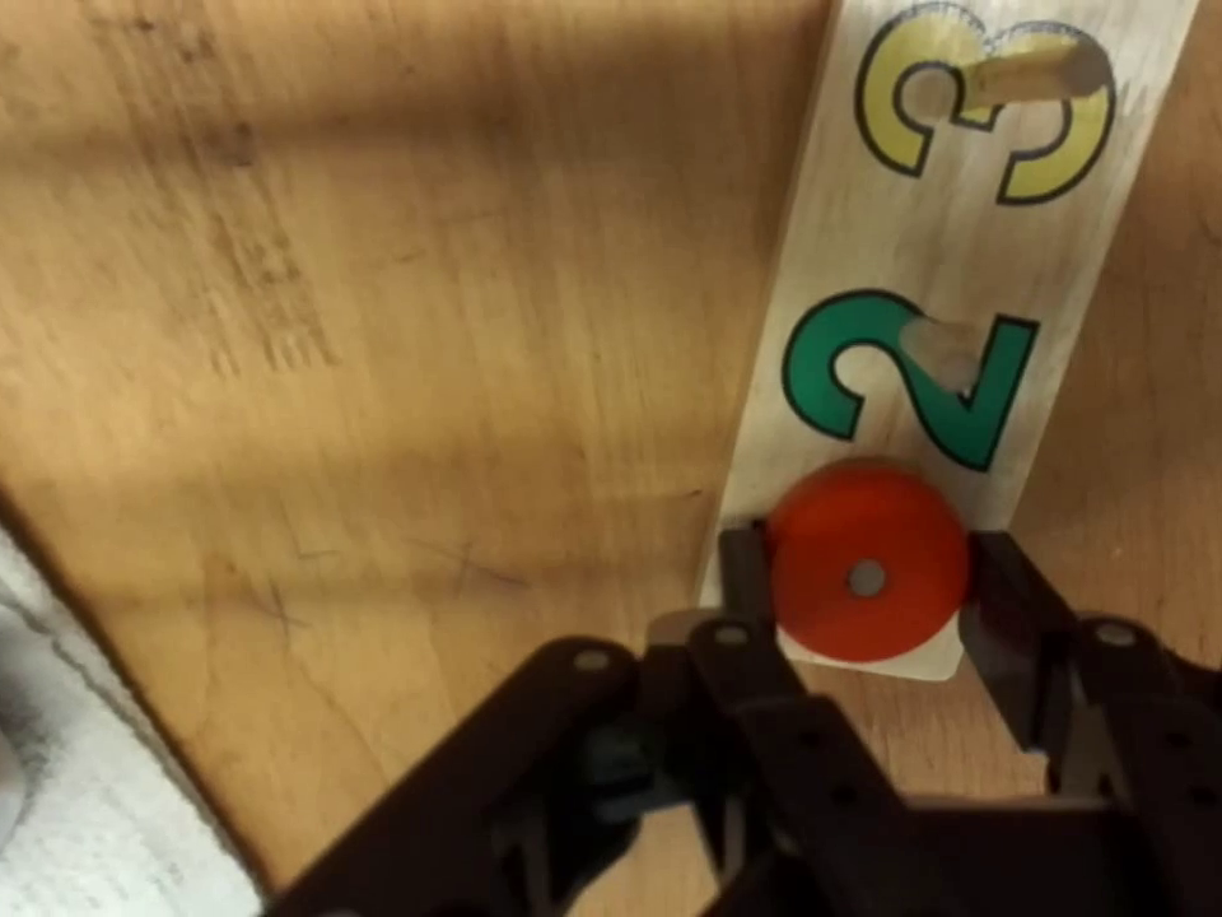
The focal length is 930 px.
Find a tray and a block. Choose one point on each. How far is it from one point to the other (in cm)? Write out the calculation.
Tray: pixel (937, 248), depth ≈ 16.1 cm
Block: pixel (868, 554), depth ≈ 16.1 cm
Offset across the image ≈ 5.4 cm
Depth offset = 16.1 - 16.1 = 0.0 cm
Distance = sqrt(offset across the image^2 + depth offset^2) = sqrt(5.4^2 + 0.0^2) = 5.4 cm
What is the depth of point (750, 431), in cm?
17.3
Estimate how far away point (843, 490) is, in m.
0.16
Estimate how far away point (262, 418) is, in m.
0.17
